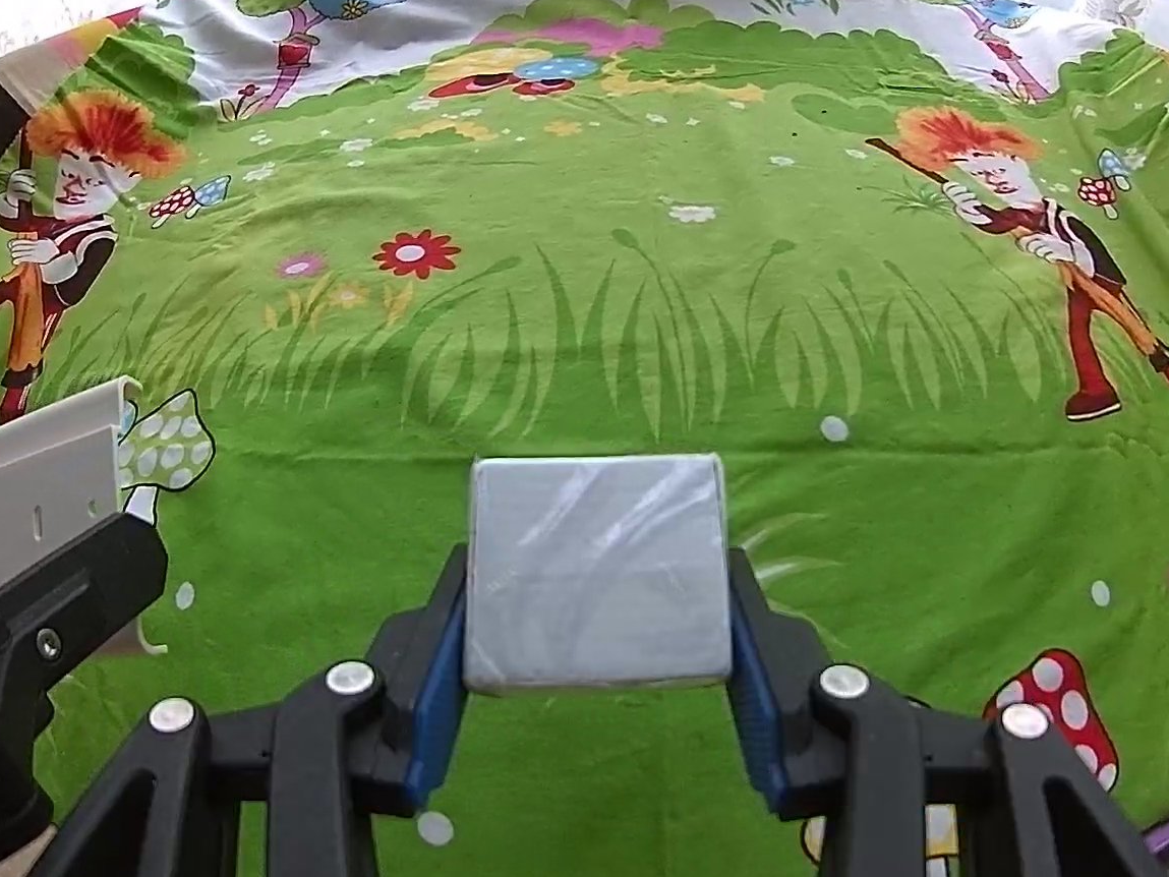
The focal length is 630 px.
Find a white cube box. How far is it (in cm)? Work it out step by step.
Position in the image: (593, 561)
Edge pixels: (468, 576), (726, 570)
Size in pixels = sqrt((726 - 468)^2 + (576 - 570)^2) = 258 px
Actual size: about 4.2 cm
Distance = focal length * actual size / size in pixels = 630 * 4.2 / 258 = 10.3 cm
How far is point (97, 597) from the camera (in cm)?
7.7
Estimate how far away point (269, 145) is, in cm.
34.4
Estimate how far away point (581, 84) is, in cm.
36.6
